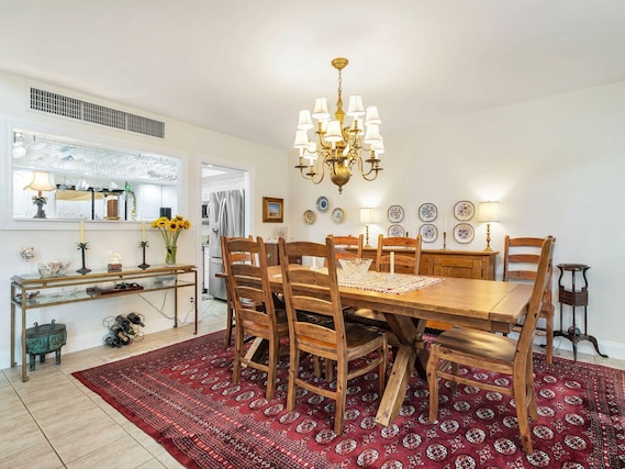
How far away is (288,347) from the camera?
2402mm

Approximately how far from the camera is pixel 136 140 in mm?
3733

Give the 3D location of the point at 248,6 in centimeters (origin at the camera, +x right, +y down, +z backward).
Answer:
(-38, -136, -199)

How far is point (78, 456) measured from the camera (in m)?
1.74

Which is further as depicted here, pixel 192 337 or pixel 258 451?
pixel 192 337

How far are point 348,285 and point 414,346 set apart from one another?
0.63 meters

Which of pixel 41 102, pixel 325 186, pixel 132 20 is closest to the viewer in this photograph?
pixel 132 20

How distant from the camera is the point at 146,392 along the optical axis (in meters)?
2.41

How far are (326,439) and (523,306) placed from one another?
127 cm

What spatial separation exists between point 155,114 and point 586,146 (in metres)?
4.55

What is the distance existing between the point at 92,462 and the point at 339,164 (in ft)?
7.82

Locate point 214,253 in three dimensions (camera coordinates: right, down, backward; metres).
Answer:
(-1.64, 0.31, -5.61)

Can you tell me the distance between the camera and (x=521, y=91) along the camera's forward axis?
130 inches

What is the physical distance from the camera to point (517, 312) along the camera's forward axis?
63.3 inches

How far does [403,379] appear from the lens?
2.13 meters

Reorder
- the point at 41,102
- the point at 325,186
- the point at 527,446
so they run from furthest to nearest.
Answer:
1. the point at 325,186
2. the point at 41,102
3. the point at 527,446

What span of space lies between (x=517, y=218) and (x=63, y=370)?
4.61 meters

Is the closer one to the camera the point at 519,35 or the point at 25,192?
the point at 519,35

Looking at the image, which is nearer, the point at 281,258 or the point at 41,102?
the point at 281,258

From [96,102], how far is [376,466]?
3928mm

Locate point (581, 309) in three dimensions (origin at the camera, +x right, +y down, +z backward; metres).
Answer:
(2.64, 0.73, -3.29)

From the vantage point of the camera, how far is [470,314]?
1.65 metres

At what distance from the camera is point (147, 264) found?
3745 mm
